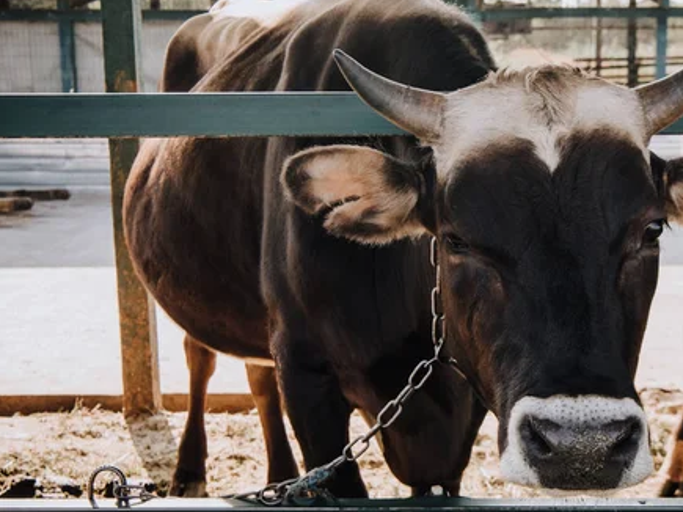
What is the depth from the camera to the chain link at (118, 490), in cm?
202.1
